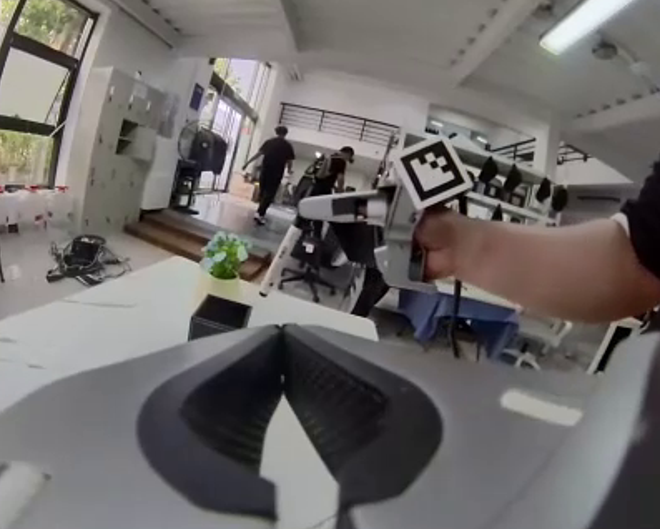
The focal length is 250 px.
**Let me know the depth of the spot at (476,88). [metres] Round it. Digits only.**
2.4

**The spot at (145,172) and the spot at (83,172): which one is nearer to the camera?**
spot at (83,172)

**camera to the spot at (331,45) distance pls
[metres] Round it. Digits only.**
2.3

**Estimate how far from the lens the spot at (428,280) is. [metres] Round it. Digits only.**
0.3

